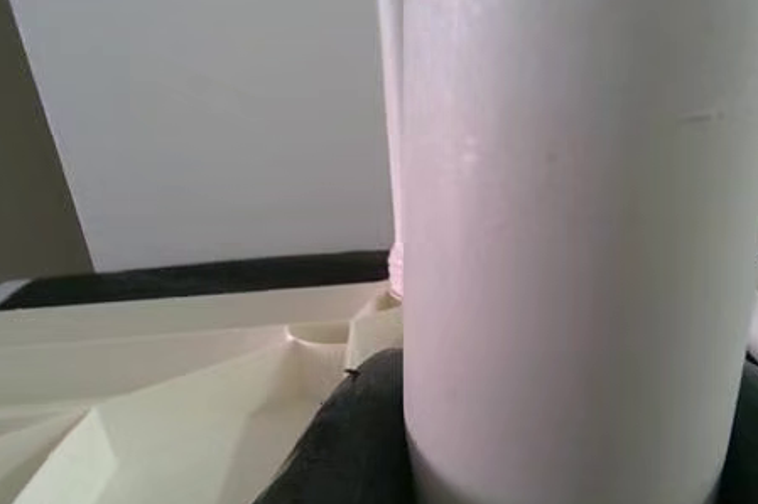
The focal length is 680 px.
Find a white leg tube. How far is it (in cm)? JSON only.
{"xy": [603, 66], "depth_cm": 5.3}
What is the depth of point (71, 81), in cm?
54.1
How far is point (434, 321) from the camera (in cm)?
6.3
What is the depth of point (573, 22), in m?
0.05
